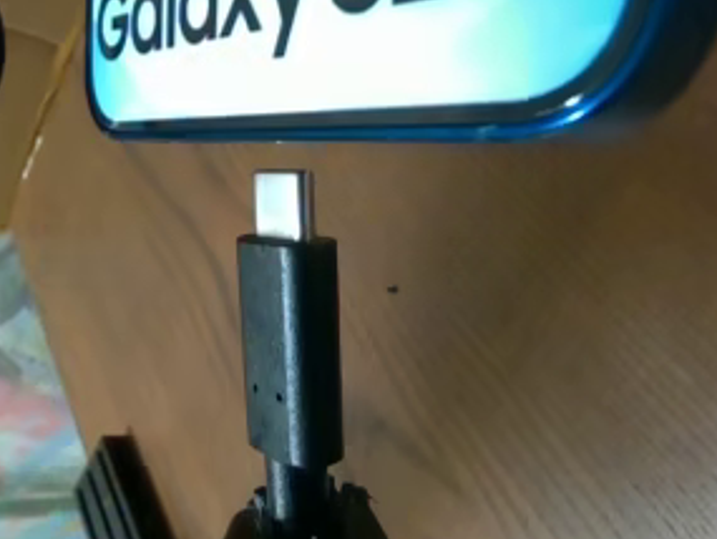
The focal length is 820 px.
[request] How do the point at (710, 515) and the point at (3, 117) compare, which is closer to the camera?
[reply] point at (710, 515)
[request] Estimate the true distance between the point at (3, 117) and the point at (129, 258). I need it in centimeters. Leave out the unit.
[reply] 26.5
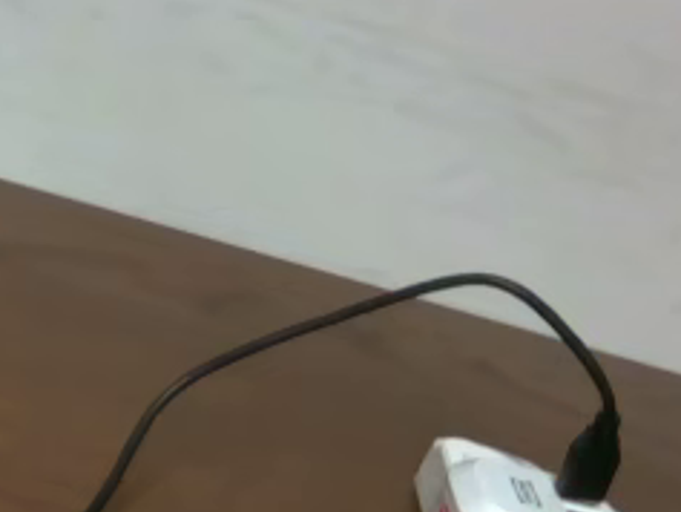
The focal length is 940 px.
[request] How do the point at (102, 312) and the point at (331, 228) compare, which is closer to the camera?
[reply] point at (102, 312)
[request] Estimate the true distance between the point at (102, 312) and the point at (596, 444). I need it in centimeters. Leave out the unit.
[reply] 24.8
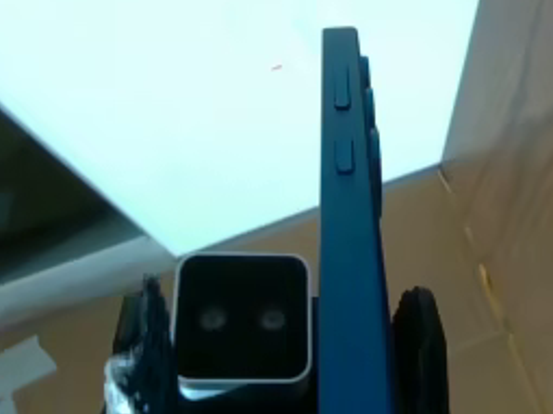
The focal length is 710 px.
[request] How do the point at (441, 20) and the point at (445, 259) compare, which is closer to the camera?
[reply] point at (441, 20)
[request] Estimate the true distance between the point at (445, 259) and the point at (306, 124). I need it in centimeters. Leave out the unit.
[reply] 30.1
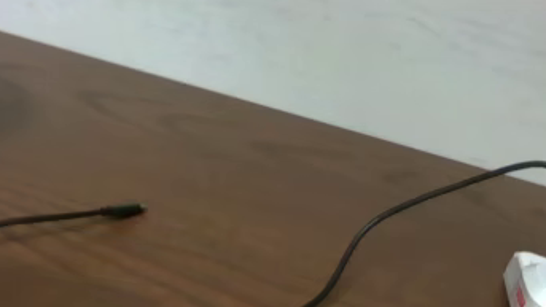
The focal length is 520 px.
[request] How do the point at (134, 277) and the point at (104, 126) compare, which is closer to the camera?
[reply] point at (134, 277)
[request] Estimate the true distance between the point at (489, 202) and the point at (459, 210). I need it in centimeters. Leave out the unit.
[reply] 5.0
